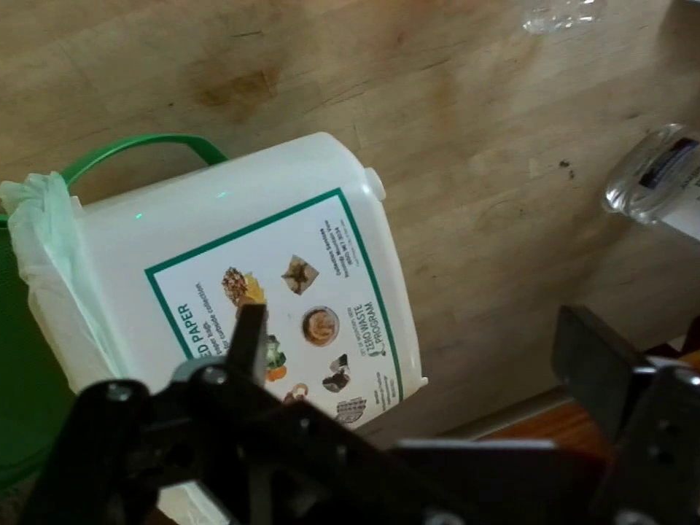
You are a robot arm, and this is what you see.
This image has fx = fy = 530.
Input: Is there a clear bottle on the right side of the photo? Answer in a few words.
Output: Yes, a clear bottle.
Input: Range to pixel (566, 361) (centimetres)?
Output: 15.6
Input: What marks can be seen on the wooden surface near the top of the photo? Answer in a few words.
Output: Brown stains
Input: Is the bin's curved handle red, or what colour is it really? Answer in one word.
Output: Green
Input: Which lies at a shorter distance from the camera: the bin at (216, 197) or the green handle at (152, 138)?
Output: bin
